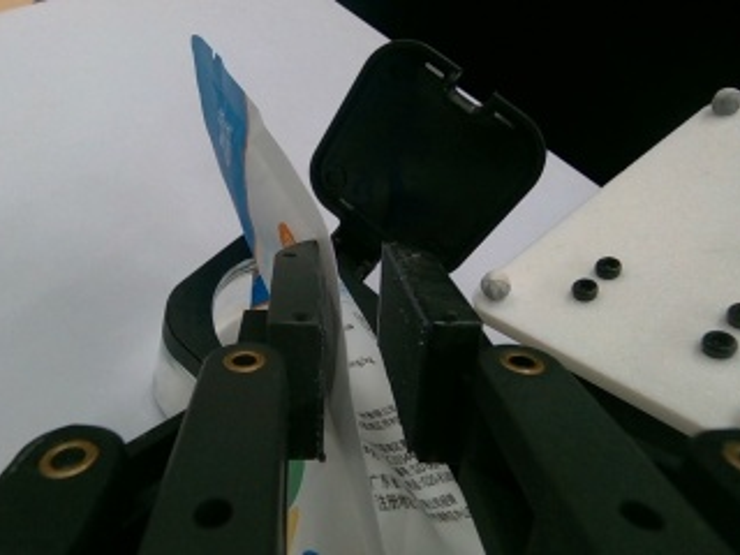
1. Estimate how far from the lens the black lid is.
183 millimeters
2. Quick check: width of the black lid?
73 millimeters
